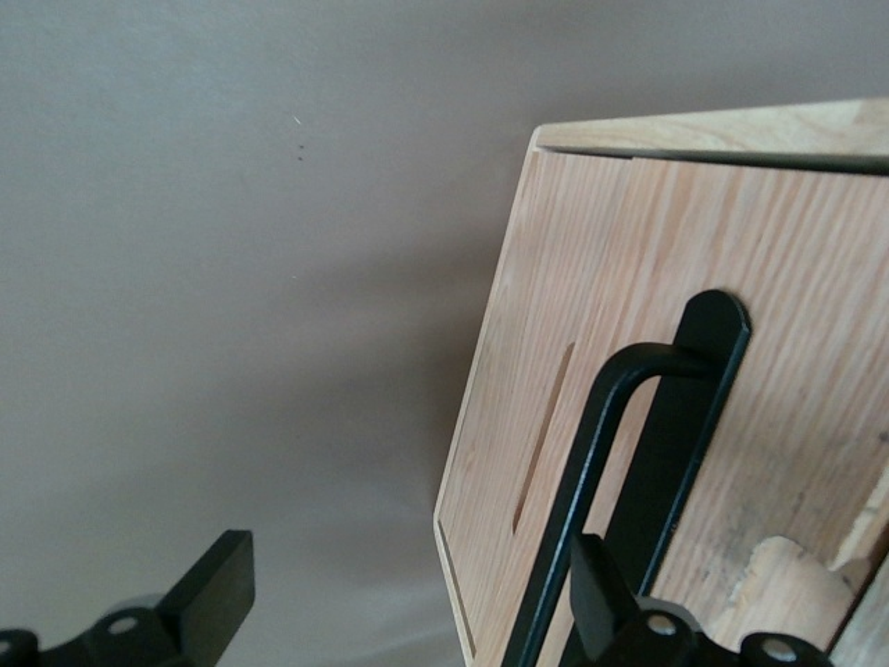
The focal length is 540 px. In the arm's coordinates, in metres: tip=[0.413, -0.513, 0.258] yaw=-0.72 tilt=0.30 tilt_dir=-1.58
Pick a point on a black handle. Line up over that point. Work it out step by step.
Black handle: at (649, 505)
Going straight down, the gripper lands at: (359, 284)
Error right in the image ≈ 0.078 m
Error up in the image ≈ -0.006 m
Image right, in the arm's axes = (cos(yaw), sin(yaw)) = (cos(-0.72), sin(-0.72)) = (0.752, -0.659)
Image up, in the arm's axes = (-sin(yaw), cos(yaw)) = (0.659, 0.752)
Move = error right × image right + error up × image up = 0.078 × (0.752, -0.659) + (-0.006) × (0.659, 0.752) = (0.055, -0.056) m
New position = tip + move = (0.413, -0.513) + (0.055, -0.056) = (0.468, -0.569) m
Distance to move = √(0.055² + (-0.056)²) = 0.078 m
Lined up already (within 0.02 m)? 0.078 ≥ 0.02, so no
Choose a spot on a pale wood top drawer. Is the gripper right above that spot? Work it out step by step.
Pale wood top drawer: at (778, 417)
Going straight down, the gripper lands at: (359, 284)
Error right in the image ≈ 0.095 m
Error up in the image ≈ 0.038 m (measured in the arm's xy plane; from this camera angle, the point appears below the landing spot)
Image right, in the arm's axes = (cos(yaw), sin(yaw)) = (cos(-0.72), sin(-0.72)) = (0.752, -0.659)
Image up, in the arm's axes = (-sin(yaw), cos(yaw)) = (0.659, 0.752)
Move = error right × image right + error up × image up = 0.095 × (0.752, -0.659) + 0.038 × (0.659, 0.752) = (0.096, -0.034) m
New position = tip + move = (0.413, -0.513) + (0.096, -0.034) = (0.509, -0.547) m
Distance to move = √(0.096² + (-0.034)²) = 0.102 m
Lined up (within 0.02 m)? 0.102 ≥ 0.02, so no
